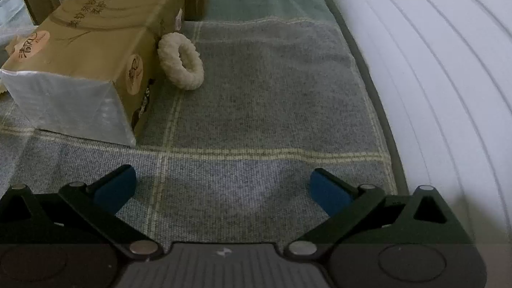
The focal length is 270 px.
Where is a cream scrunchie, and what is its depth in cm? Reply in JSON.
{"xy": [180, 65], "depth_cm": 17.5}
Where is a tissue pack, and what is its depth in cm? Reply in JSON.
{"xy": [95, 55], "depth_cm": 13.4}
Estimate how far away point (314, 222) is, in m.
0.133
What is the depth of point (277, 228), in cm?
13.2
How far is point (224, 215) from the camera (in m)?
0.137
